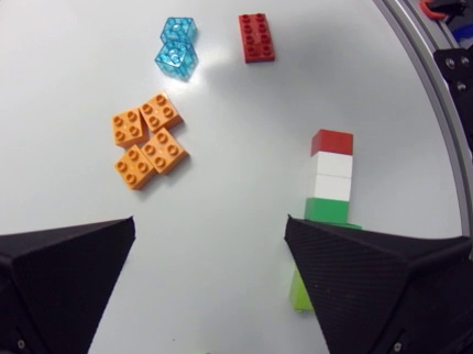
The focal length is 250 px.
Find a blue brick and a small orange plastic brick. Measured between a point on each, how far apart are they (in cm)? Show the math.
Blue brick: at (177, 58), depth ≈ 24.2 cm
Small orange plastic brick: at (162, 150), depth ≈ 22.7 cm
Gap across the image ≈ 9.6 cm
Depth gap = 24.2 - 22.7 = 1.5 cm
Distance = √(gap across the image² + depth gap²) = √(9.6² + 1.5²) = 9.7 cm
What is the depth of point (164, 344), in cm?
21.2
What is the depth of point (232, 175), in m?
0.231
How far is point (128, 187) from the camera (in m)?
0.248
